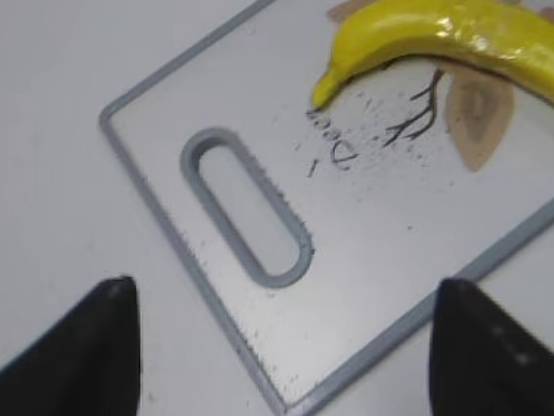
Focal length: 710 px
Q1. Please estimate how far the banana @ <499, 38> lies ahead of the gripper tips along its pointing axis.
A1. 28.6 cm

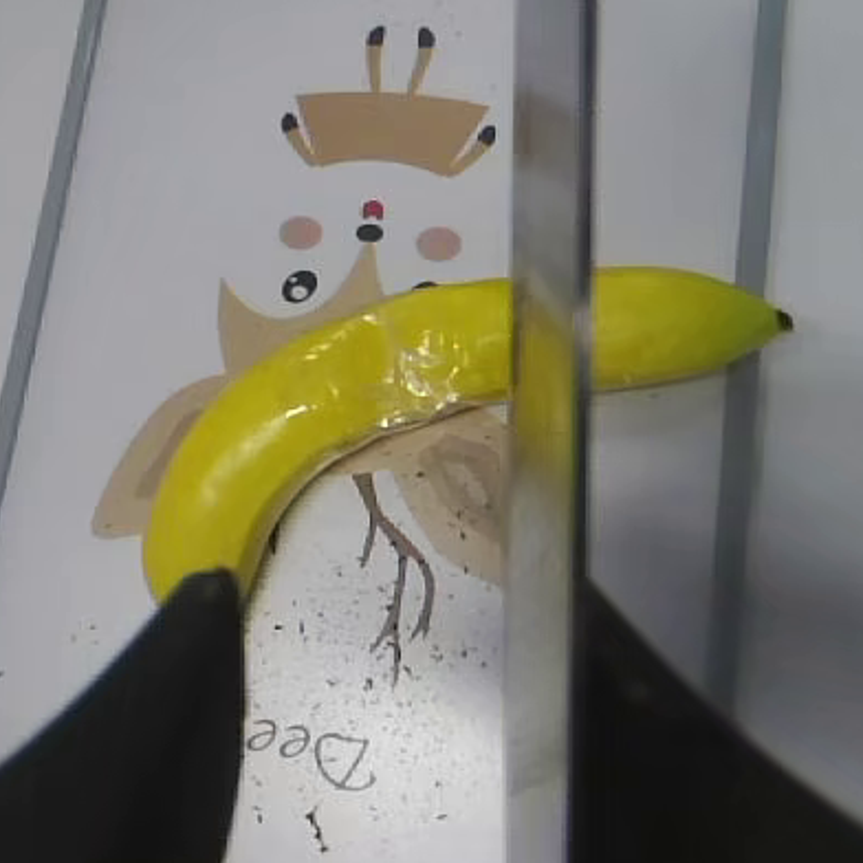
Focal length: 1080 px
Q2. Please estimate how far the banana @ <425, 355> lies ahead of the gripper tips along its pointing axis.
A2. 16.1 cm

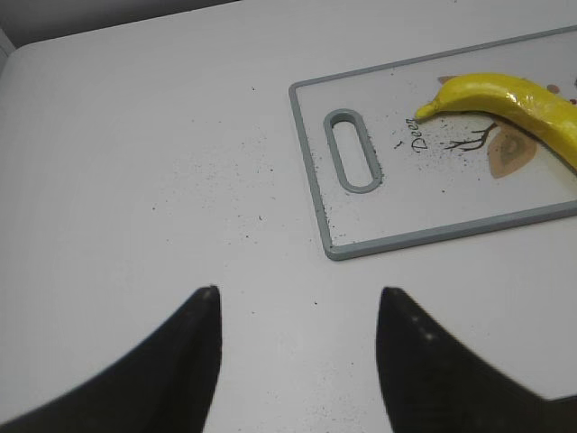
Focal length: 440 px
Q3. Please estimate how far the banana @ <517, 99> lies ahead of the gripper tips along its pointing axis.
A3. 30.5 cm

